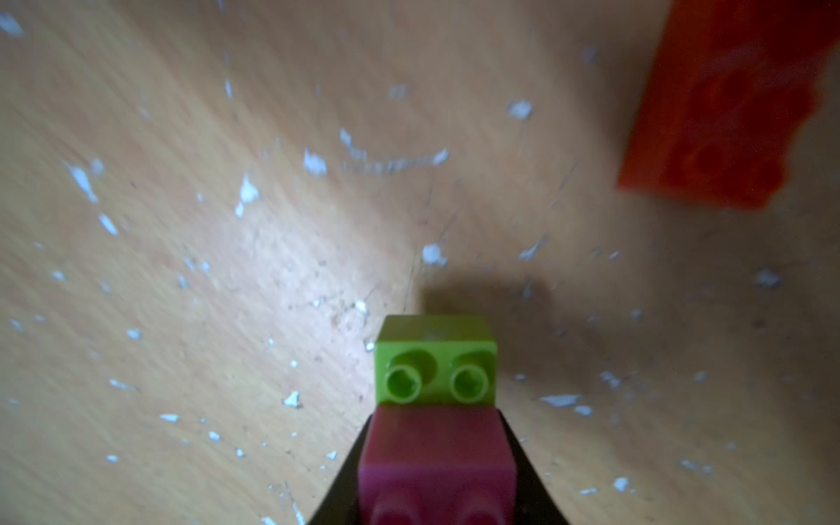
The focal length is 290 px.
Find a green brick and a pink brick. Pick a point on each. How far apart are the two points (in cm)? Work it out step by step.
Green brick: at (435, 352), depth ≈ 7.7 cm
Pink brick: at (435, 463), depth ≈ 6.2 cm
Gap in the image plane ≈ 1.7 cm
Depth gap = 7.7 − 6.2 = 1.5 cm
Distance = √(gap in the image plane² + depth gap²) = √(1.7² + 1.5²) = 2.3 cm
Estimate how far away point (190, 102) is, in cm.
9.7
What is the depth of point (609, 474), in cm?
12.1
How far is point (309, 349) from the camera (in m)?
0.114
